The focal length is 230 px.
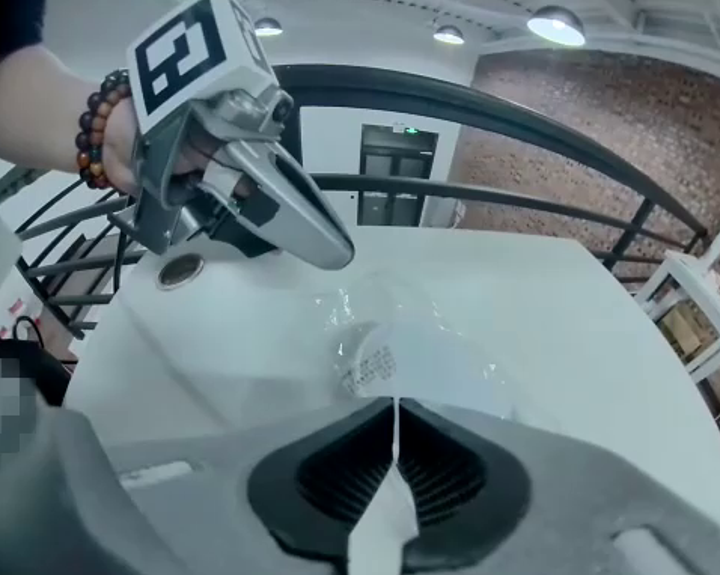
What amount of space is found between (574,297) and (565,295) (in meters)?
0.018

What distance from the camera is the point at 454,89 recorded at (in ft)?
1.065

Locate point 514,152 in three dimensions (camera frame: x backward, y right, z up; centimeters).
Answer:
(-298.4, 257.1, 236.3)

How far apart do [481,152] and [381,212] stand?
121.25 inches

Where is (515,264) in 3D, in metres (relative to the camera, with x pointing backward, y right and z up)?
(-0.296, 0.238, 0.036)

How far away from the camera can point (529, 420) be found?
150mm

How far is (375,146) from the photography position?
488.7 cm

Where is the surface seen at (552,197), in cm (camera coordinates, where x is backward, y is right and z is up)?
(-238.3, 267.1, 129.9)

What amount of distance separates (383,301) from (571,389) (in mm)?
226

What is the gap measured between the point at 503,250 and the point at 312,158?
5654mm

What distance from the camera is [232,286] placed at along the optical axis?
0.859 ft

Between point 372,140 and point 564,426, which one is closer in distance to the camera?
point 564,426

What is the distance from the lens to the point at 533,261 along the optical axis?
30.4 cm

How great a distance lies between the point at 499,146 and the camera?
3328 millimetres

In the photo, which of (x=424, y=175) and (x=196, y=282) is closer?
(x=196, y=282)

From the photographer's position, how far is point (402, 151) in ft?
16.362

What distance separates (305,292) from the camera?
0.843 ft

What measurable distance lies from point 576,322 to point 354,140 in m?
5.661

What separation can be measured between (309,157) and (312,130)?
0.634m

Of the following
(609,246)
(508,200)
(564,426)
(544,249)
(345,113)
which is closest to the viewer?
(564,426)

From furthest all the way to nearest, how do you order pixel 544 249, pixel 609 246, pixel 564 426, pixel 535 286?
pixel 609 246 > pixel 544 249 > pixel 535 286 > pixel 564 426

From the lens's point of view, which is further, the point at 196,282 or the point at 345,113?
the point at 345,113

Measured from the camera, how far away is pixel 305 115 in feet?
13.735
